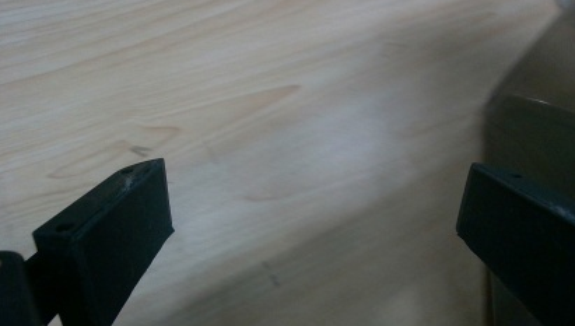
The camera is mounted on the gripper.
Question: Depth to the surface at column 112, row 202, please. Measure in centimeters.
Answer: 6.9 cm

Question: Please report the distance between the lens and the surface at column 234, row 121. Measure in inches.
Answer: 6.4 in

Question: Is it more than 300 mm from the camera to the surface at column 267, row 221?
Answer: No

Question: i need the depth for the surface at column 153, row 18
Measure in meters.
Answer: 0.192 m

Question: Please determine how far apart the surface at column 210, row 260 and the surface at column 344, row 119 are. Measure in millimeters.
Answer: 102 mm

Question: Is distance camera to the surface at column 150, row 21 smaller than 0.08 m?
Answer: No

